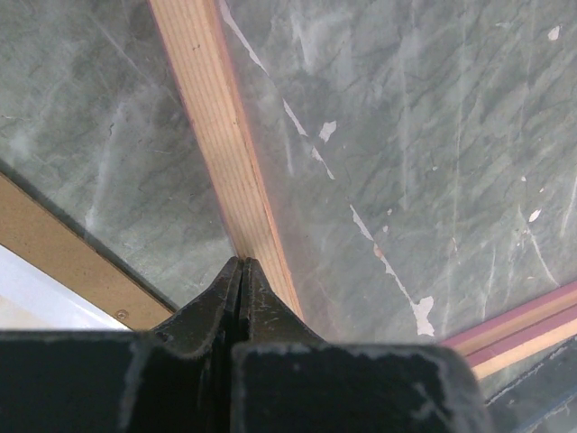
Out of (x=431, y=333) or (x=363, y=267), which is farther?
(x=431, y=333)

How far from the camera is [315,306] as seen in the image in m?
0.20

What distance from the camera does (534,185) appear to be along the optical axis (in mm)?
216

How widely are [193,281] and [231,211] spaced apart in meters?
0.05

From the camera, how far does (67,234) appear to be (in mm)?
136

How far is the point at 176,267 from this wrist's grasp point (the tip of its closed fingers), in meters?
0.03

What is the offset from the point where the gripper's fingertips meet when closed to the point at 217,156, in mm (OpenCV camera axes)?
(-7, -38, -19)

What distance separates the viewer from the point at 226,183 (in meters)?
0.13

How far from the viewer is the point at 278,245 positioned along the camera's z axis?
15.9cm

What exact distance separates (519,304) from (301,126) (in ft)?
0.65

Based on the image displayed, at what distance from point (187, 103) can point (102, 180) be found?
1.83 inches

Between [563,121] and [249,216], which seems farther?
[563,121]

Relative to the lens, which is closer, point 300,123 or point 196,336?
point 196,336

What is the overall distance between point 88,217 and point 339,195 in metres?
0.10

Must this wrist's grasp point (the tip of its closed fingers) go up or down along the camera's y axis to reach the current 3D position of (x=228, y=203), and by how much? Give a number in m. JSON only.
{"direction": "up", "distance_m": 0.023}

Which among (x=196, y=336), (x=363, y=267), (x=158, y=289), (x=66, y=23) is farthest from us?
(x=363, y=267)

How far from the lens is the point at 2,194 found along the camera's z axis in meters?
0.12

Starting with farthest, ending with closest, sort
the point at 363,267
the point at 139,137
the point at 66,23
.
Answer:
1. the point at 363,267
2. the point at 139,137
3. the point at 66,23

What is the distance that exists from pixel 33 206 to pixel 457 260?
0.20m

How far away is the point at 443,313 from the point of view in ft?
0.77

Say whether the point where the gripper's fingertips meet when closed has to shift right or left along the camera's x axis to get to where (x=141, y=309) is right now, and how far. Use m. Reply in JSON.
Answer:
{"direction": "left", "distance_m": 0.045}

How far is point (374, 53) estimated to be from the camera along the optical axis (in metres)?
0.15

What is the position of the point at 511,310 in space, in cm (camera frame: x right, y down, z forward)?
(14.2, 6.0, 25.7)

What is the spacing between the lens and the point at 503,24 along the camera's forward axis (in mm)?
168

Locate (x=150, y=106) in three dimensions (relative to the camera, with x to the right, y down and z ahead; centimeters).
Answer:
(-4.9, -3.8, 13.3)

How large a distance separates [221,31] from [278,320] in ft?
0.31

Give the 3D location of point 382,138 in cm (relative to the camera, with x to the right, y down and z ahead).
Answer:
(4.0, -3.4, 17.1)
